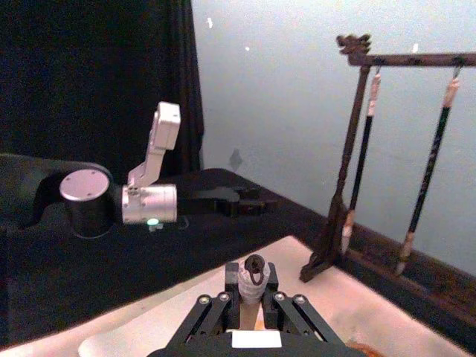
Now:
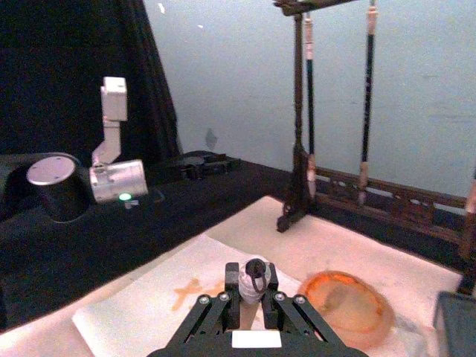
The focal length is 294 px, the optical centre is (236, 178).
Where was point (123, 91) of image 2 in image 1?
[177, 121]
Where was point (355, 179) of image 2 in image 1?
[396, 247]
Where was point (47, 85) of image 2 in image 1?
[85, 81]
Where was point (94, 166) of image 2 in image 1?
[128, 187]
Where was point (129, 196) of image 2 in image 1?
[156, 222]
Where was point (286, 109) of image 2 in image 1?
[323, 149]
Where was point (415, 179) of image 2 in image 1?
[453, 250]
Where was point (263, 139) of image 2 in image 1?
[292, 172]
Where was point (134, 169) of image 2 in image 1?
[168, 196]
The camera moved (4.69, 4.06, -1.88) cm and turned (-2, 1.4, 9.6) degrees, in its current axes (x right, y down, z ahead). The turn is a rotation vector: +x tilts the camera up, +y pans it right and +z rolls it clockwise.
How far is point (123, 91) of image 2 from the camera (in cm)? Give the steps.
In image 1: (177, 121)
Lens distortion: small
Without the rotation = (177, 121) rotated by (2, -1.4, -9.6) degrees = (159, 121)
Disparity in x = 159 - 123 = 36 px
Pixels from centre = 159 - 236 = -77 px
Depth = (focal length * move right - pixels from centre * move ahead) / disparity = (294 * 4.69 - (-77) * (-1.88)) / 36 = (1378.86 - 144.76) / 36 = 1234.1 / 36 = 34.3 cm
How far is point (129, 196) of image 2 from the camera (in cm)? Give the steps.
In image 1: (156, 222)
Lens distortion: small
Without the rotation = (156, 222) rotated by (2, -1.4, -9.6) degrees = (156, 225)
Disparity in y = 225 - 196 = 29 px
Pixels from centre = 225 - 178 = 47 px
Depth = (focal length * move down - pixels from centre * move ahead) / disparity = (294 * 4.06 - 47 * (-1.88)) / 29 = (1193.64 - (-88.36)) / 29 = 1282 / 29 = 44.2 cm
